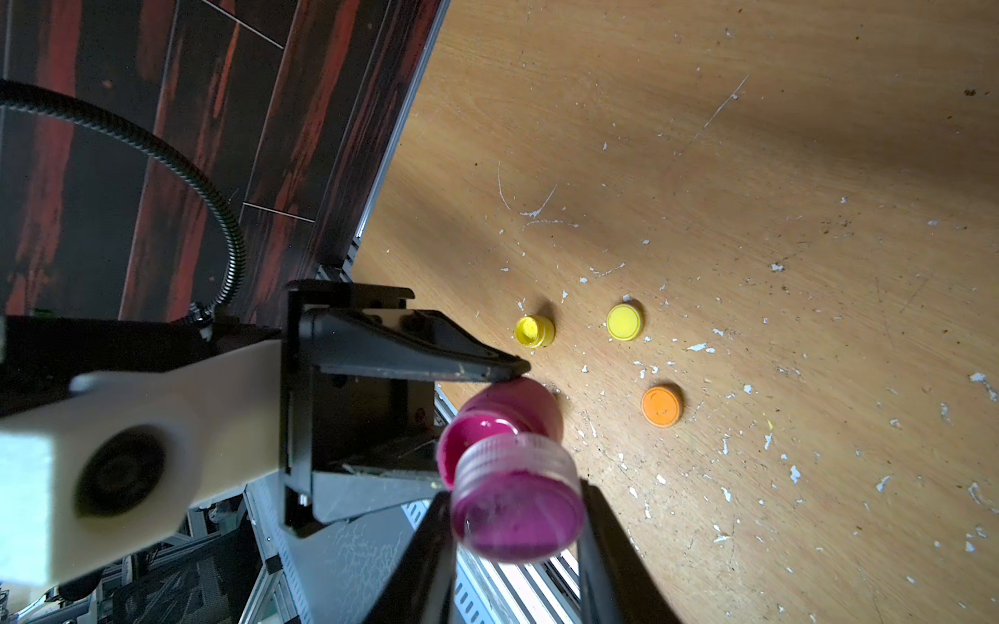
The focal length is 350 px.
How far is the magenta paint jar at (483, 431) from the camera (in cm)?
11.4
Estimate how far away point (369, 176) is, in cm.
68.9
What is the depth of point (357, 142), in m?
0.64
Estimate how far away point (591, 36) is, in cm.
37.9
